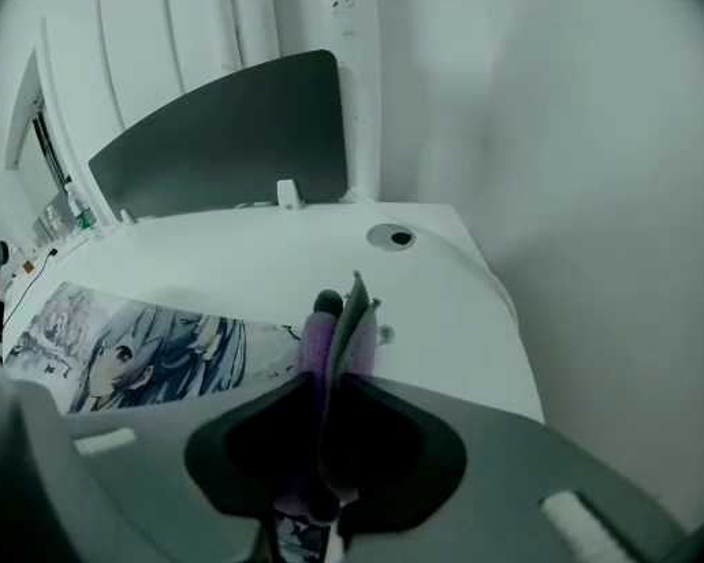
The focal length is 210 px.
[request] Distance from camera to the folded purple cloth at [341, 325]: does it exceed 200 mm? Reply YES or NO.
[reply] NO.
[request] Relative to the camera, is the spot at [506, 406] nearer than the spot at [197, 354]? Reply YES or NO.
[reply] YES.
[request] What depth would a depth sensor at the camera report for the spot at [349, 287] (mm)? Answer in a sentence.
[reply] The spot at [349, 287] has a depth from the camera of 217 mm.
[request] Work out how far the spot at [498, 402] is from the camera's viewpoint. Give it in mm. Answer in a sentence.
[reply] From the lens, the spot at [498, 402] is about 126 mm away.
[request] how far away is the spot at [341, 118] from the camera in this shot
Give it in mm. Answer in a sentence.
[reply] From the viewpoint of this photo, the spot at [341, 118] is 256 mm away.
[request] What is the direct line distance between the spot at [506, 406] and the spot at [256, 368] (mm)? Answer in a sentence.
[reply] A straight line from the spot at [506, 406] to the spot at [256, 368] would be 197 mm long.
